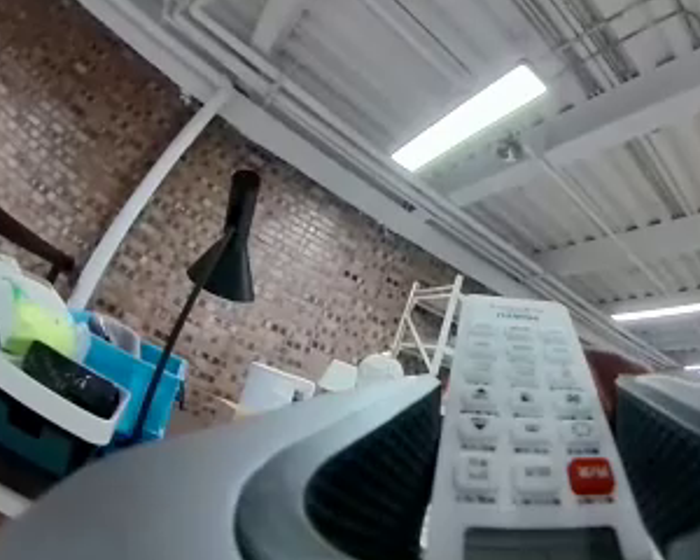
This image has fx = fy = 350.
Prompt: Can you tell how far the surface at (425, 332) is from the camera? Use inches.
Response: It's about 124.9 inches away.

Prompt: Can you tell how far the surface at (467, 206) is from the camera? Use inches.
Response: It's about 130.7 inches away.

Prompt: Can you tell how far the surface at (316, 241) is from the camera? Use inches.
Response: It's about 114.2 inches away.

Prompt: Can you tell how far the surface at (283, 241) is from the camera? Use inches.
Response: It's about 110.5 inches away.

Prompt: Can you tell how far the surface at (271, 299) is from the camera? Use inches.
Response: It's about 107.5 inches away.

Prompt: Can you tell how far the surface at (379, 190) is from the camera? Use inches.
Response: It's about 124.8 inches away.

